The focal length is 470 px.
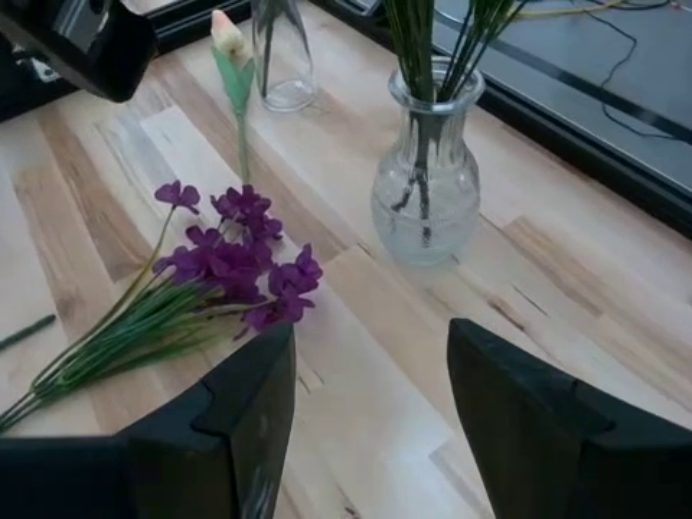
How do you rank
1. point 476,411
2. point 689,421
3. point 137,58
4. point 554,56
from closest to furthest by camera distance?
point 476,411 → point 137,58 → point 689,421 → point 554,56

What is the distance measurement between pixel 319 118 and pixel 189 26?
0.815 ft

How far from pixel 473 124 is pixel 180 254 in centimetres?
28.9

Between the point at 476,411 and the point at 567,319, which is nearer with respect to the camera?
the point at 476,411

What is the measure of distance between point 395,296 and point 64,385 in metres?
0.229

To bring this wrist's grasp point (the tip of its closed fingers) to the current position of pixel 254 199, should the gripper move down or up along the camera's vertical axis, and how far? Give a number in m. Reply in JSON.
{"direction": "up", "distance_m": 0.062}

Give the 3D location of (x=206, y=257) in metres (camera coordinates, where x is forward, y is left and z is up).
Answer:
(0.284, 0.085, 0.001)

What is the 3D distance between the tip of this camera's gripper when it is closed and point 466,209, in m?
0.201

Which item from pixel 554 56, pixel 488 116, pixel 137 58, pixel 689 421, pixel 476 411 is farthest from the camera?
pixel 554 56

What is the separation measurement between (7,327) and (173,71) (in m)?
0.338

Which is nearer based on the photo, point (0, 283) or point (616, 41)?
point (0, 283)

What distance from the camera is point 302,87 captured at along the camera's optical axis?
18.98 inches

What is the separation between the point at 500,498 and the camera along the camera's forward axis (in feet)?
0.267

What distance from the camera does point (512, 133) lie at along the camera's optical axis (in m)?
0.428

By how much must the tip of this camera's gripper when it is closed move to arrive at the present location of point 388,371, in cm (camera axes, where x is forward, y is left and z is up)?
(19.0, -2.0, -5.2)

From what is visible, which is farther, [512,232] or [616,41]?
[616,41]

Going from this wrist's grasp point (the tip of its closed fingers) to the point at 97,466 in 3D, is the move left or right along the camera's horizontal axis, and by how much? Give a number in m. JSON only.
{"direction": "left", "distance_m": 0.026}

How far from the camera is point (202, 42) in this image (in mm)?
571

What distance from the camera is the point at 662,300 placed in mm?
318

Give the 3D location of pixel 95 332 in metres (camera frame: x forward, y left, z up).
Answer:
(0.320, 0.175, -0.051)

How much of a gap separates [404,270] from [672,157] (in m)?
1.724

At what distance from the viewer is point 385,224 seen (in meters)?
0.326

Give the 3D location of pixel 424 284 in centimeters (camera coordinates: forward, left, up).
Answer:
(33.7, -5.6, -1.8)

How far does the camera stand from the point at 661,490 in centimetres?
4.7

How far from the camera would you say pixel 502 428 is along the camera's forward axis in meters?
0.079

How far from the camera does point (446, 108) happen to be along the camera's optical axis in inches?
9.29

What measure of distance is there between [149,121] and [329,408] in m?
0.359
